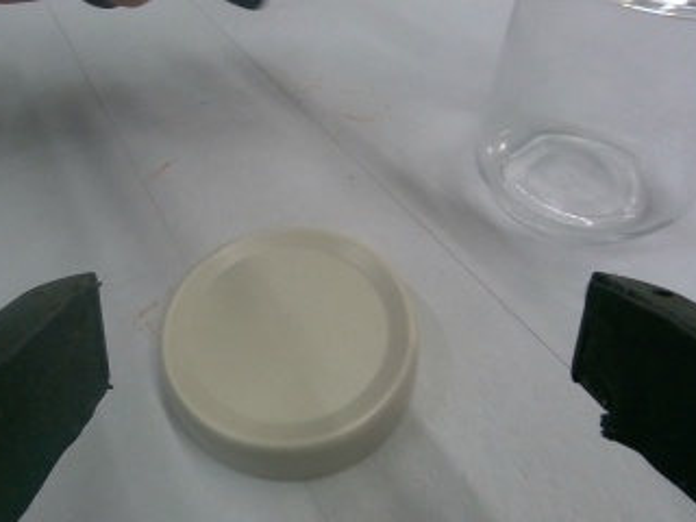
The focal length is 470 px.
1. What's the z-distance of the cream round plastic lid from the camera, in inches? Digits only.
6.0
2. Teleop here, how wide is the cream round plastic lid so I can set the jaws, in inches? Digits only.
3.0
